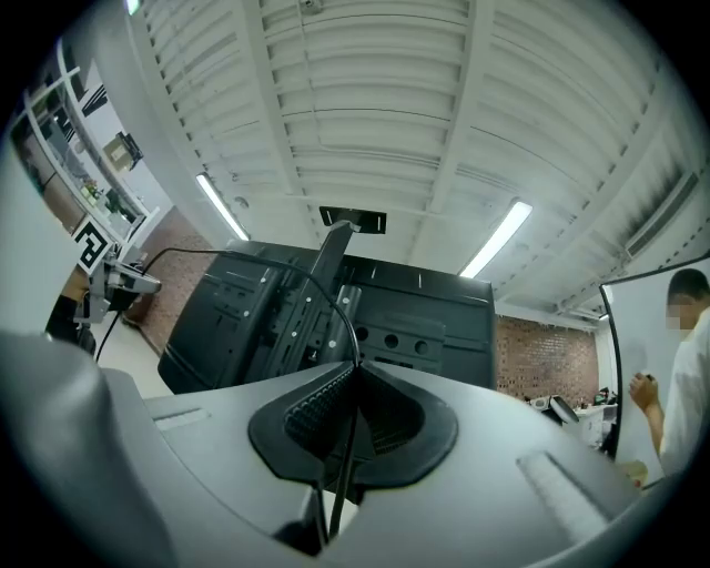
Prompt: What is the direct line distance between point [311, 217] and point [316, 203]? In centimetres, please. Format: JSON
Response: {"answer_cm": 27.1}

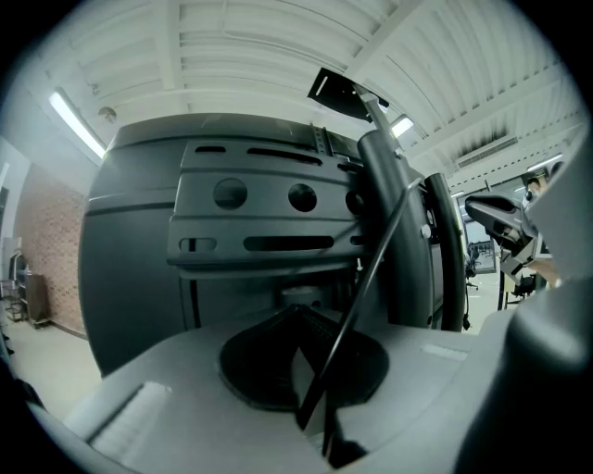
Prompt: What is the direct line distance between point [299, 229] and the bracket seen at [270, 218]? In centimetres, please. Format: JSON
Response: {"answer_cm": 2.7}

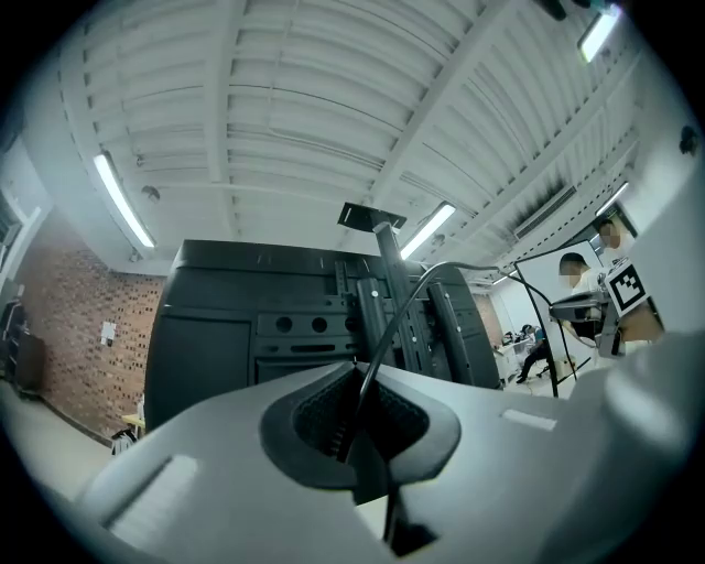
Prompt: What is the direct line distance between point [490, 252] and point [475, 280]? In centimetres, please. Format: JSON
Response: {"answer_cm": 111.6}

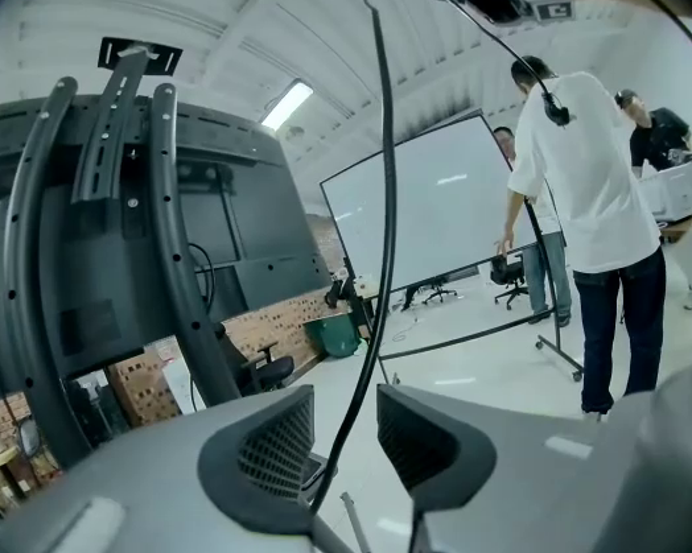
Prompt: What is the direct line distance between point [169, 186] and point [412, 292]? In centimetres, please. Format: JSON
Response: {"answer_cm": 421.8}

